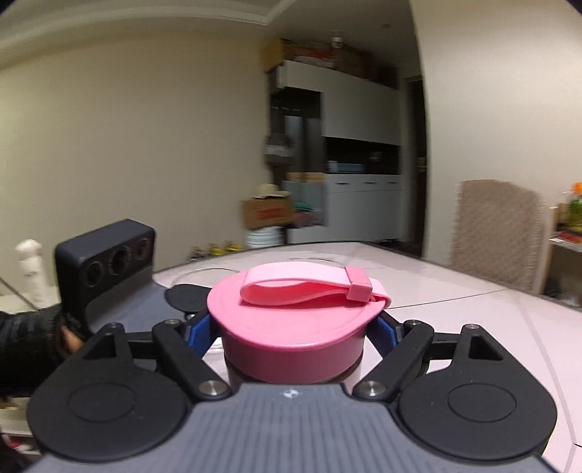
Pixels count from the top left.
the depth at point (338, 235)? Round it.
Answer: 254 centimeters
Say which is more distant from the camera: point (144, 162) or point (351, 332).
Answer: Point (144, 162)
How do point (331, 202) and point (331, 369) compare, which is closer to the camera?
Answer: Point (331, 369)
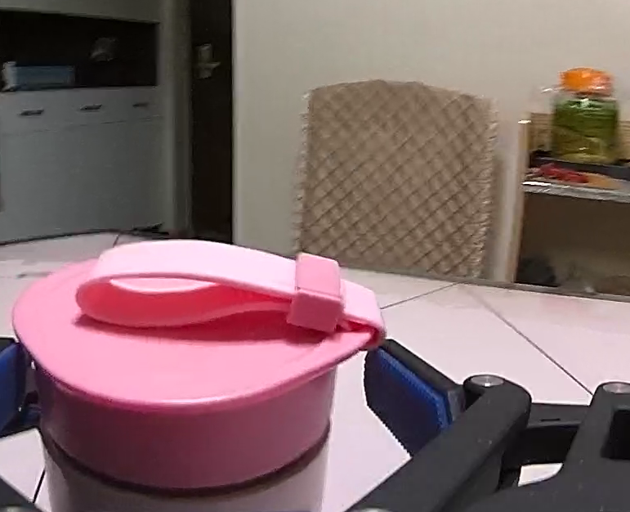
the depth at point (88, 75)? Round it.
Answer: 277 centimeters
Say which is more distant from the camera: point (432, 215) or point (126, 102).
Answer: Point (126, 102)
